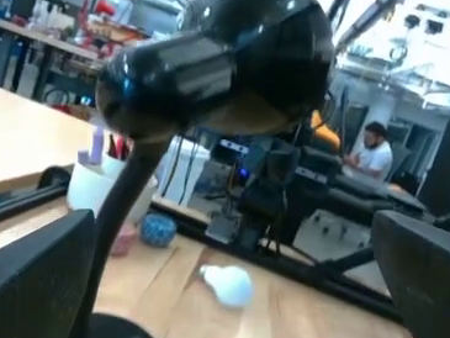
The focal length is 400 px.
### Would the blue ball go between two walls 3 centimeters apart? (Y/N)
N

